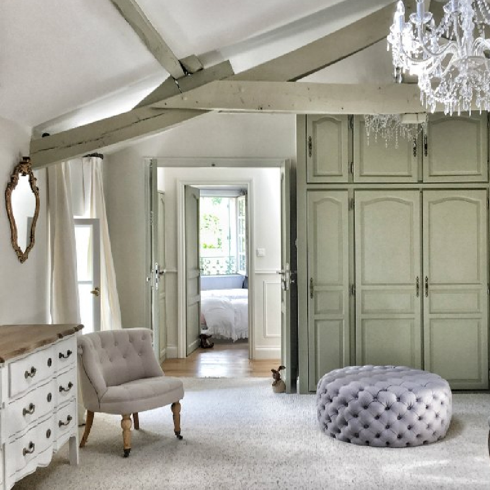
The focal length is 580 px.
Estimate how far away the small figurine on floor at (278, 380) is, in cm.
510.2
